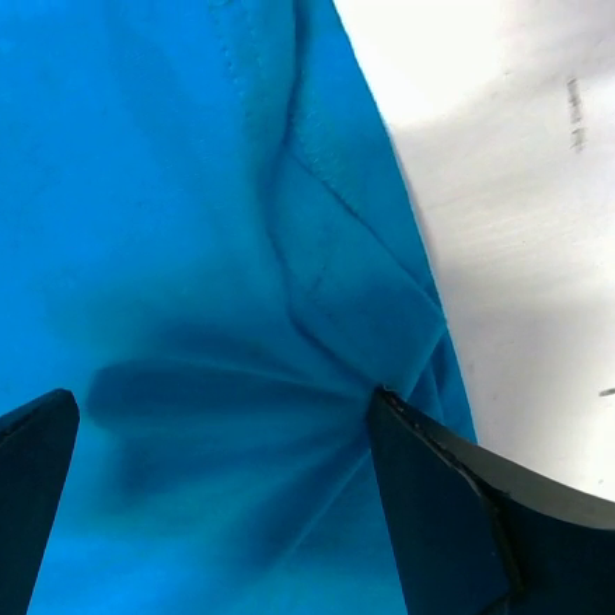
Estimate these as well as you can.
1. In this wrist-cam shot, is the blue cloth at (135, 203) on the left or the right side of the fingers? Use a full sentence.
Aligning the TCP with the blue cloth at (135, 203) requires a shift to the left.
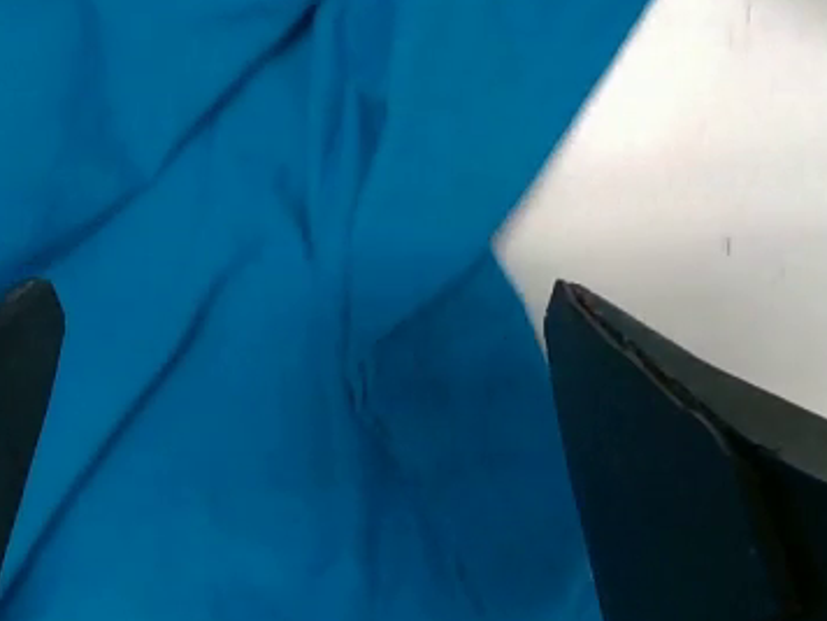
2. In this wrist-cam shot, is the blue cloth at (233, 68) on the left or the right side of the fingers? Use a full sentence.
Aligning the TCP with the blue cloth at (233, 68) requires a shift to the left.
